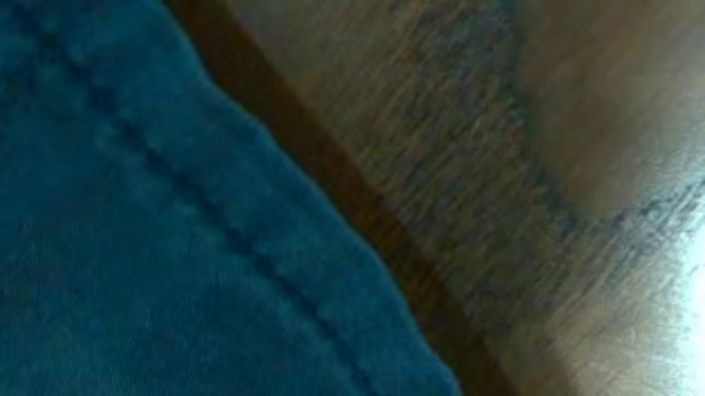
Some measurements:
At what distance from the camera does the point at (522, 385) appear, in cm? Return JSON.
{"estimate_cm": 8.4}
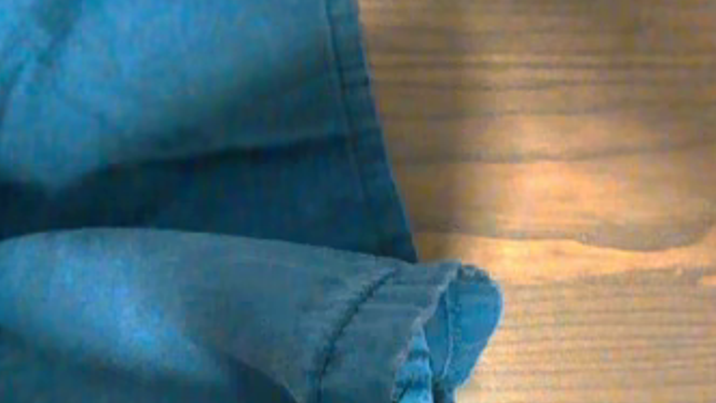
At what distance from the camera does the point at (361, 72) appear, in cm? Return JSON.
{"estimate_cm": 26.5}
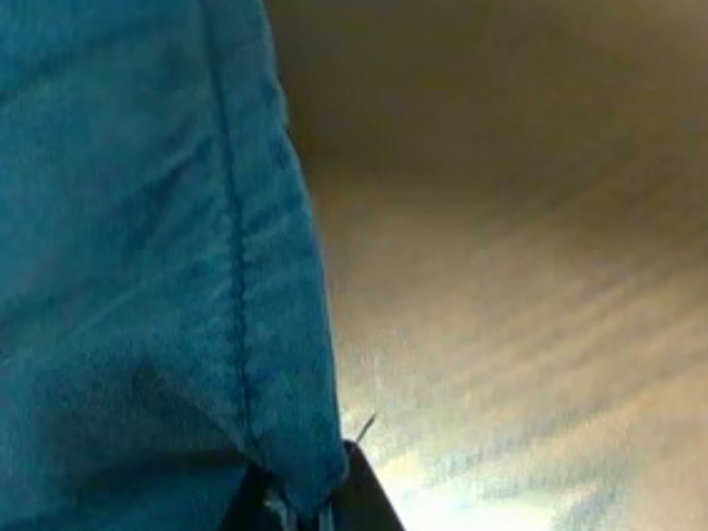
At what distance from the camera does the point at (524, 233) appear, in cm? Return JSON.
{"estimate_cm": 22.7}
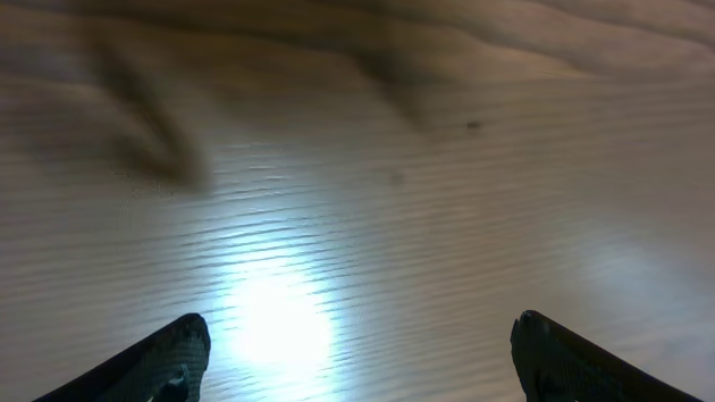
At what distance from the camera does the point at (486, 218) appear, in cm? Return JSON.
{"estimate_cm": 16.8}
